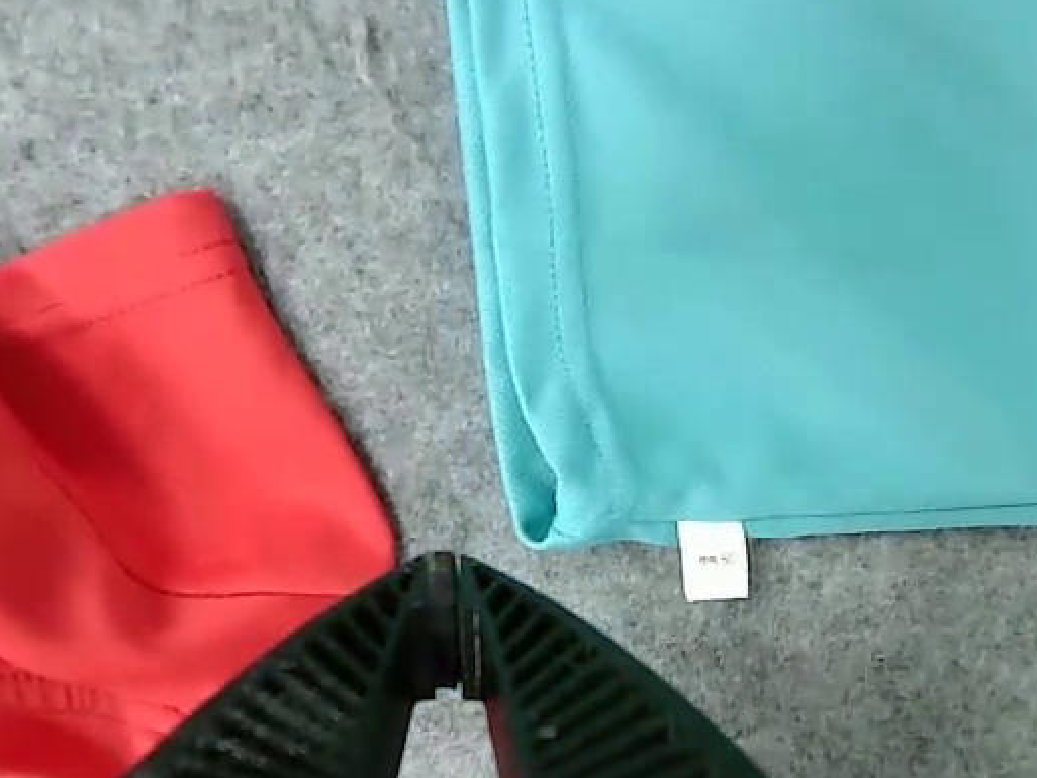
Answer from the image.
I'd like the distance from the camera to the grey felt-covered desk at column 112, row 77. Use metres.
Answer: 0.196 metres.
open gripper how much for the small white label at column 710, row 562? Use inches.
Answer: 0.6 inches.
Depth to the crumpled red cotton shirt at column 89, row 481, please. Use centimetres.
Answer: 20.3 centimetres.
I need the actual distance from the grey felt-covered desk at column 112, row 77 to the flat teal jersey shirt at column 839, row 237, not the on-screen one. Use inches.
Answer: 6.3 inches.
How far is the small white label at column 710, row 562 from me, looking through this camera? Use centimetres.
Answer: 21.1 centimetres.
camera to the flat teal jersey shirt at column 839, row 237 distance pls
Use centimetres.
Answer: 20.0 centimetres.
